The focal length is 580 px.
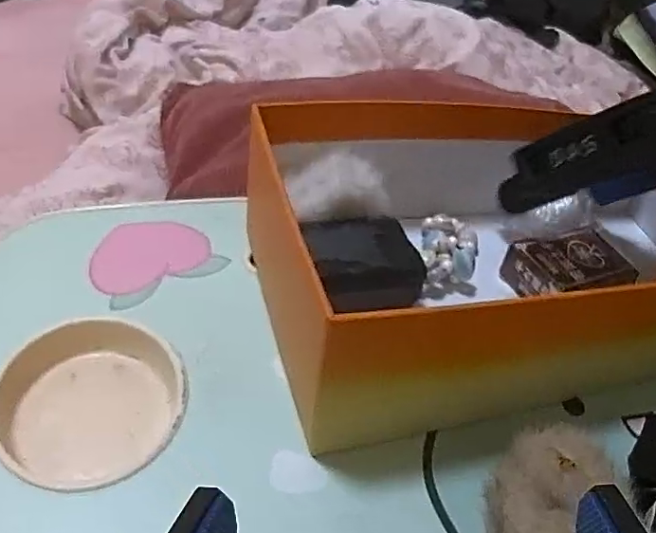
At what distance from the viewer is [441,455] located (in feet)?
0.631

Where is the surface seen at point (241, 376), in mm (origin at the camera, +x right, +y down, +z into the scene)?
(-32, 40, 212)

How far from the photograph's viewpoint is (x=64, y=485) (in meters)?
0.167

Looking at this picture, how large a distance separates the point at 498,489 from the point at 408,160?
0.522 ft

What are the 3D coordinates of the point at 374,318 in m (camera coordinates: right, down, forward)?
(0.012, 0.013, 0.146)

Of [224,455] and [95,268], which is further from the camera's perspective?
[95,268]

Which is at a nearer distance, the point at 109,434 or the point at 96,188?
the point at 109,434

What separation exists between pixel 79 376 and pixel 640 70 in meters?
1.199

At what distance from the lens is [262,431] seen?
19.4 cm

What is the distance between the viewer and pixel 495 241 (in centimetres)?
28.4

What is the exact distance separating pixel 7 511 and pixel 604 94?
1.034 meters

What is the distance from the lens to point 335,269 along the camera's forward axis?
21.9cm

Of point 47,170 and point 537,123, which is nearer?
point 537,123

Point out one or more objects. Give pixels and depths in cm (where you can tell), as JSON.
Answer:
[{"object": "orange box", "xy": [501, 350], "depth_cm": 17.2}, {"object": "black case", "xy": [363, 264], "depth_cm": 22.2}, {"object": "bead bracelet", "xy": [449, 253]}, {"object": "tan fluffy ball", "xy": [537, 512], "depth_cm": 15.1}]

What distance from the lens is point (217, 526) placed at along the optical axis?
10.2cm

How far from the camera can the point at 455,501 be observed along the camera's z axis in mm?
179

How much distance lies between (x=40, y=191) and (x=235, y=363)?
31.5 centimetres

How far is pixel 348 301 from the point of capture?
22.4 centimetres
